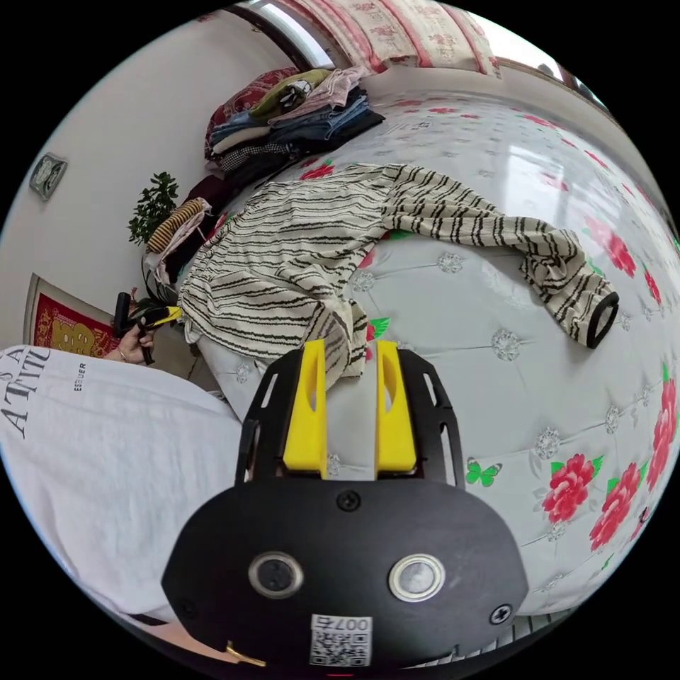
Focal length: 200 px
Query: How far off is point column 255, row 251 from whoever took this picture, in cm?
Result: Close to 49.6 centimeters.
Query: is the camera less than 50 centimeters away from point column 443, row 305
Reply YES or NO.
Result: YES
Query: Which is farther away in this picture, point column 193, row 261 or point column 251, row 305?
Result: Looks like point column 193, row 261.
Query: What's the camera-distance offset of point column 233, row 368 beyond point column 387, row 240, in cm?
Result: Something like 5.1 centimeters.
